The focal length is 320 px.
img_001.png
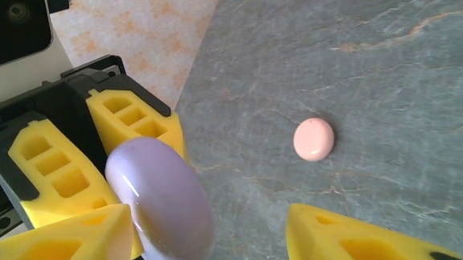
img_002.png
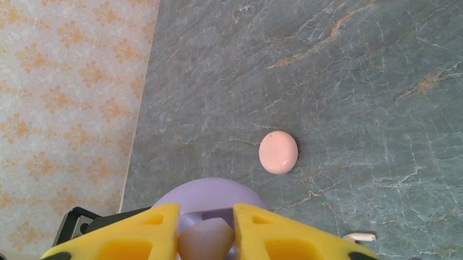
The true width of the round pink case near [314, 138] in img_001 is 48 millimetres.
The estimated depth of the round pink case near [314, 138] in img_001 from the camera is 348 millimetres.
